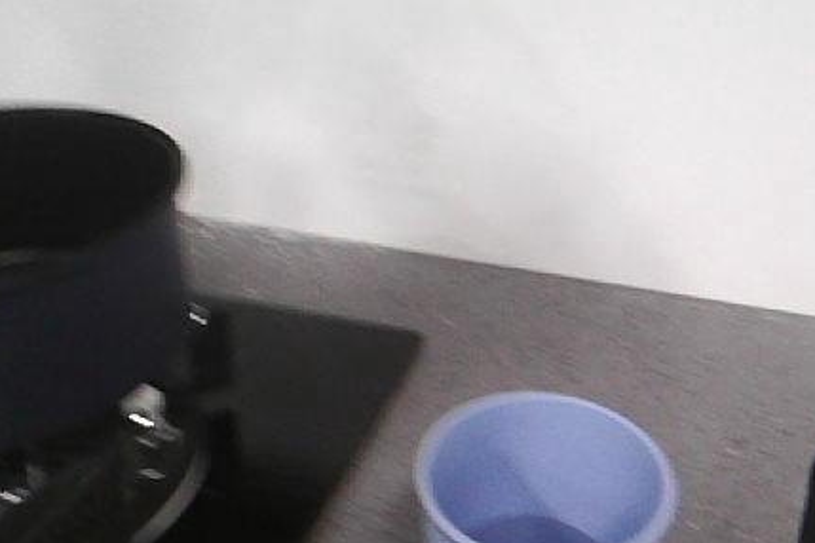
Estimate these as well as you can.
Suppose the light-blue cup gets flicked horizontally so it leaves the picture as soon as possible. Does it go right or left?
Right

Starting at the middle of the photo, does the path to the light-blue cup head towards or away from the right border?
Towards

